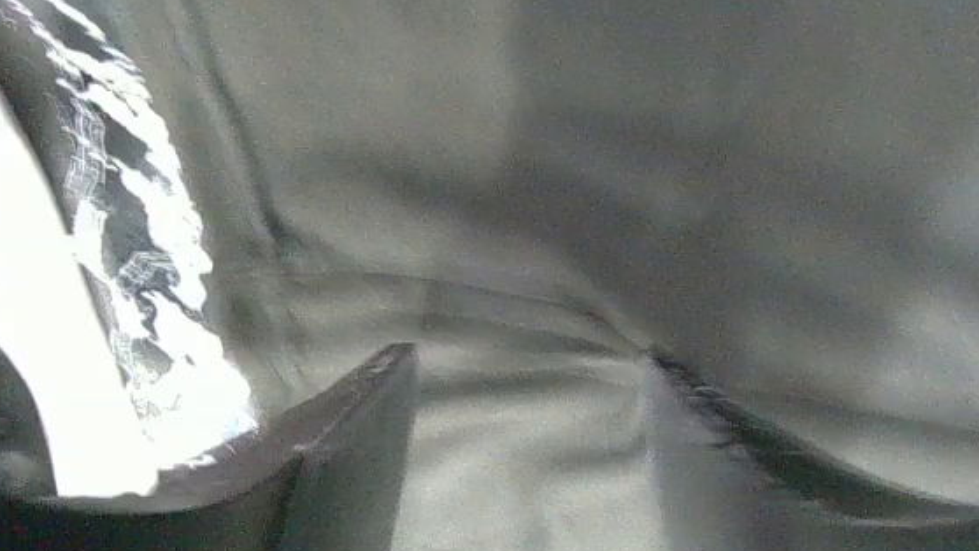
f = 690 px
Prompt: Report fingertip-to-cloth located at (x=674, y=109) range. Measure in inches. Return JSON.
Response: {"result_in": 2.5}

